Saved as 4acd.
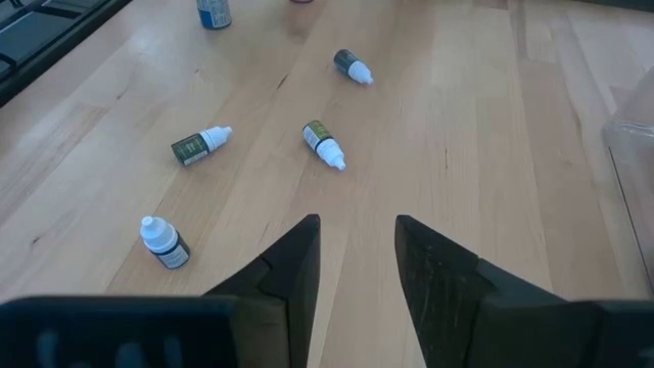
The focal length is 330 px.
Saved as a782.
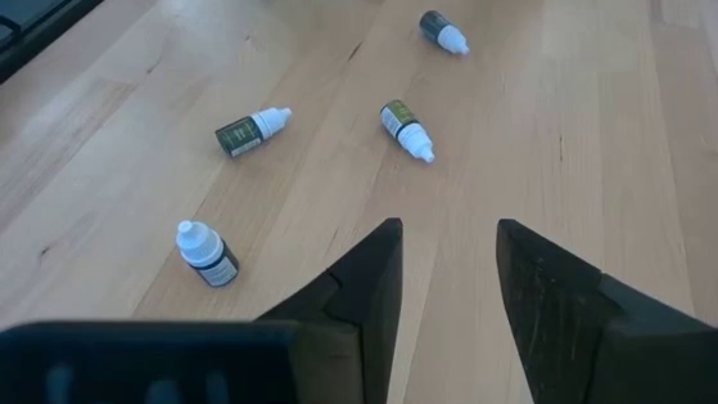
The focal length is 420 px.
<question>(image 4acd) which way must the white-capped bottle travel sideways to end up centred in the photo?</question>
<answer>right</answer>
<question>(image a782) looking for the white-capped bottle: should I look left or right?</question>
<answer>left</answer>
